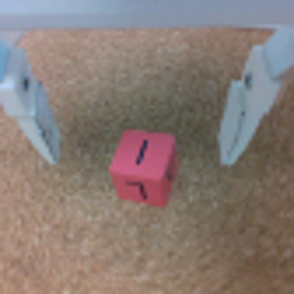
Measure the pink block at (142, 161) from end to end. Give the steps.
Physical size ≈ 4.7 cm
Edges: (137, 202), (147, 133)
Size in pixels = √((147 − 137)² + (202 − 133)²) = 70 px
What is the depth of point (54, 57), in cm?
36.0
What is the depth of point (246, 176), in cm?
25.5
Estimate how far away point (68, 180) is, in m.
0.27
